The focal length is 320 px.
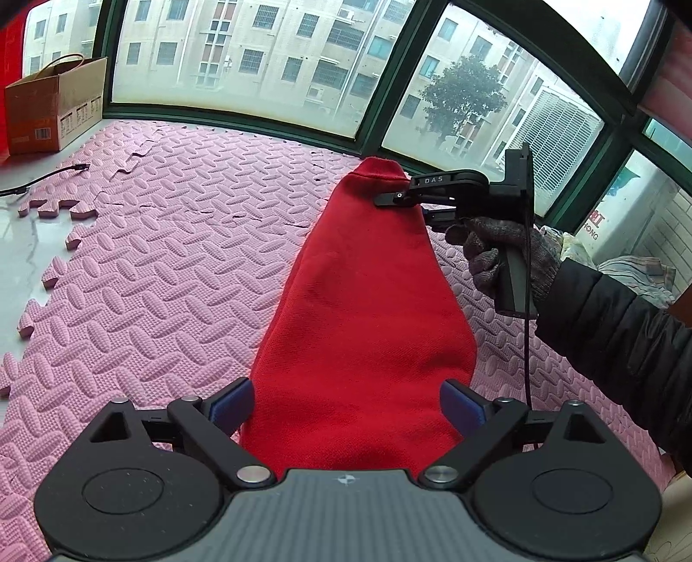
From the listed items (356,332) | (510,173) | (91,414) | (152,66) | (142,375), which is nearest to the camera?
(91,414)

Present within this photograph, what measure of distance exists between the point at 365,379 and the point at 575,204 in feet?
2.924

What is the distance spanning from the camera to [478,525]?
4.3 centimetres

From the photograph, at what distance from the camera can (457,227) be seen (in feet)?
1.082

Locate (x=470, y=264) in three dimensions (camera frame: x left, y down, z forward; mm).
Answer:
(-128, -42, 316)

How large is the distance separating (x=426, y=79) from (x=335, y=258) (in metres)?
0.510

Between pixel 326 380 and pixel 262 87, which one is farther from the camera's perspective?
pixel 262 87

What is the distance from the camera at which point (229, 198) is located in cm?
35.0

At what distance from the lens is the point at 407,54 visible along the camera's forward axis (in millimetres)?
453

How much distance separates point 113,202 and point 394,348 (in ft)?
1.115

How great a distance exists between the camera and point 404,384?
0.212 meters

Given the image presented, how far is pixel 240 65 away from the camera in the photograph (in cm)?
46.7

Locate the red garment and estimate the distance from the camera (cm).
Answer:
(363,311), 25.1 cm

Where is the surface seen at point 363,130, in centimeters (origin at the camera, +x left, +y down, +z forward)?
(-3.1, -35.6, 58.8)

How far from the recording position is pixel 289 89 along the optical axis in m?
0.523

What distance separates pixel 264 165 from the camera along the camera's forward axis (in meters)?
0.431

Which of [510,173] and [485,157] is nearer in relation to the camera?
[510,173]

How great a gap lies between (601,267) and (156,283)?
0.857m
